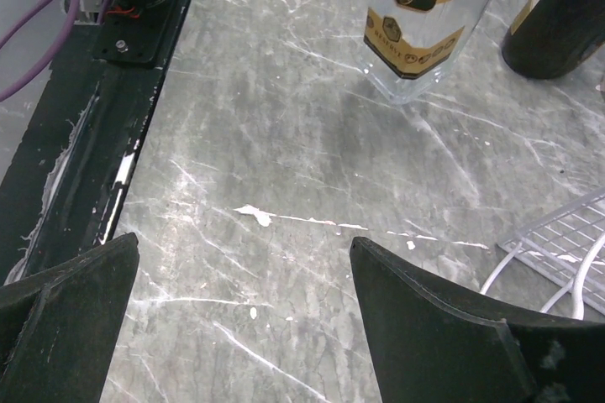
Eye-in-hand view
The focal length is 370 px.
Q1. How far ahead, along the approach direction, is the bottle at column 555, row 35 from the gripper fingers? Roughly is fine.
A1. 9 inches

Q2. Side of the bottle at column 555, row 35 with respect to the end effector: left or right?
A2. right

